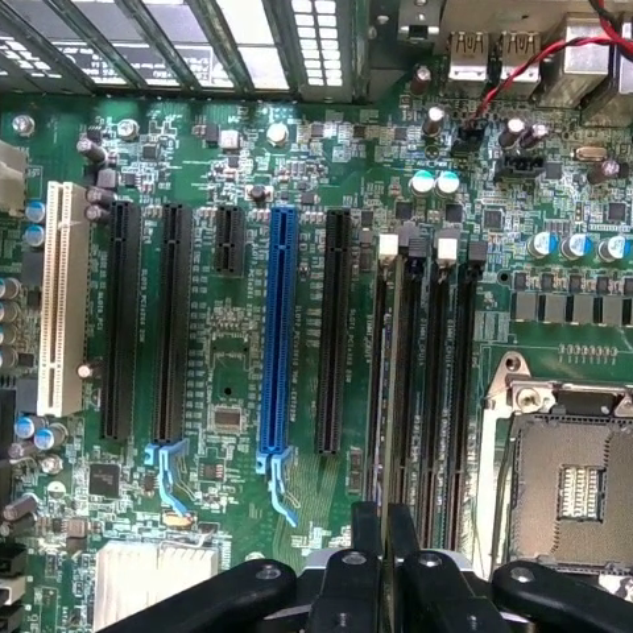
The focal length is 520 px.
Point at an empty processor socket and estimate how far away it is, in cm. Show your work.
Location: (586, 482)
Endpoints: (576, 569), (584, 416)
Size in pixels = sqrt((584 - 576)^2 + (569 - 416)^2) = 153 px
Real size ≈ 5.8 cm
Depth = focal length * real size / size in pixels = 520 * 5.8 / 153 = 19.7 cm
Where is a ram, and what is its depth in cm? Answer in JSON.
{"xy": [385, 383], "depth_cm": 19.7}
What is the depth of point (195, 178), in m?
0.201
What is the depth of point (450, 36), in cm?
18.0
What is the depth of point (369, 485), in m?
0.198
